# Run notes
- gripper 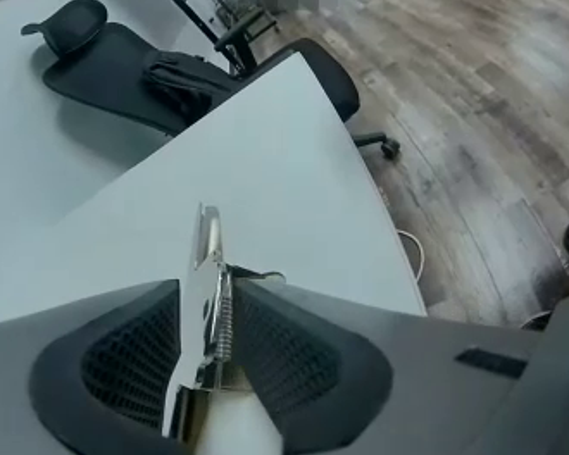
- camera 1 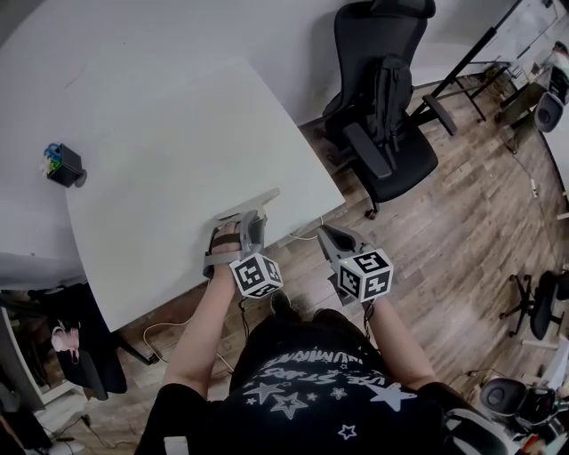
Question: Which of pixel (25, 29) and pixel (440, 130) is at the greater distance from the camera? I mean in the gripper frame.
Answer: pixel (440, 130)

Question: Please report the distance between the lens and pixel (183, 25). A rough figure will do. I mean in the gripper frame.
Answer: 1650 mm

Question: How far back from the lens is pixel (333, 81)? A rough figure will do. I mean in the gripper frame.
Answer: 764 mm

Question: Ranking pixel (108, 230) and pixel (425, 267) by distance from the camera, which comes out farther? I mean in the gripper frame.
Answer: pixel (425, 267)

